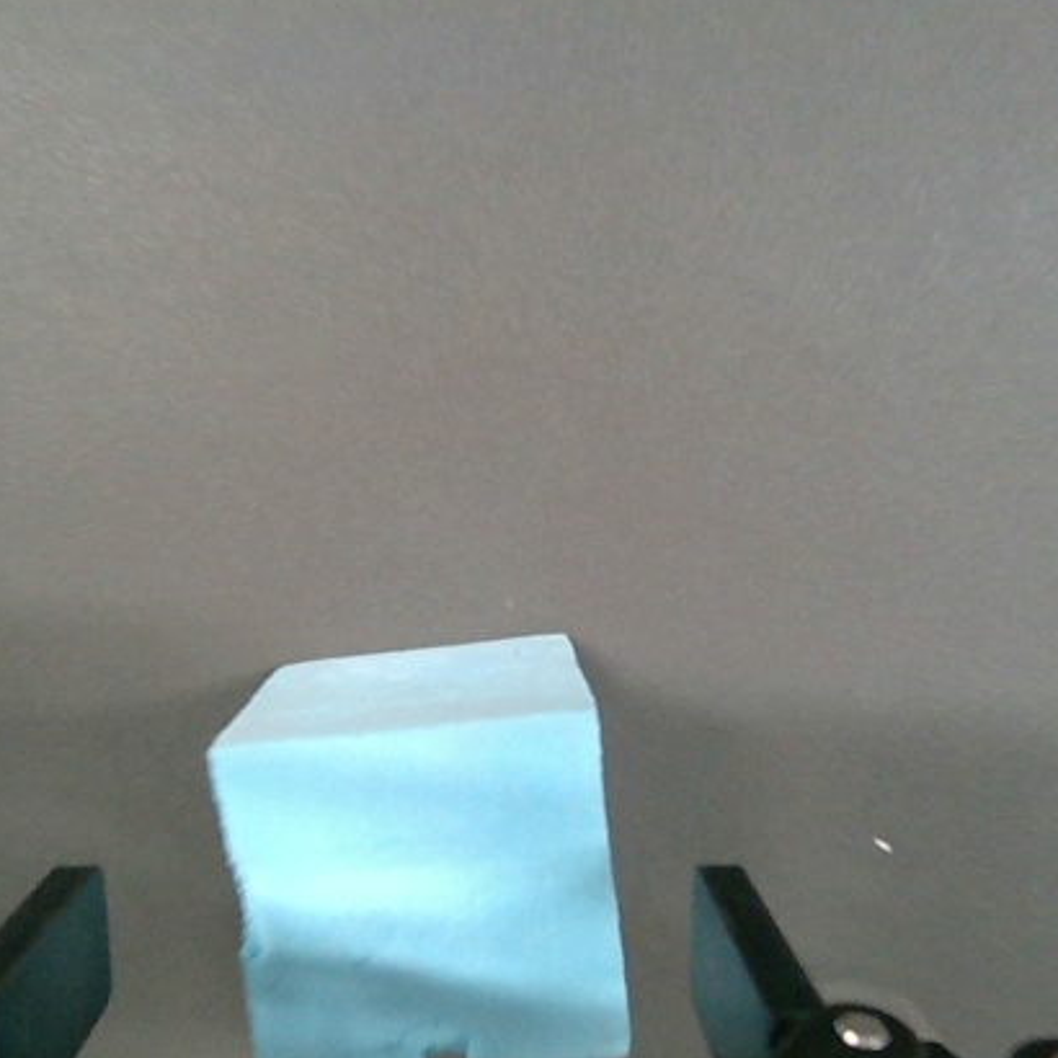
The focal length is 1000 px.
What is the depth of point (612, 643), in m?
0.212
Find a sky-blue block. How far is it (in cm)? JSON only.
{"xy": [406, 796], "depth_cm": 15.7}
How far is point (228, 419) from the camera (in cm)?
20.7
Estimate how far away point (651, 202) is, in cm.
20.3
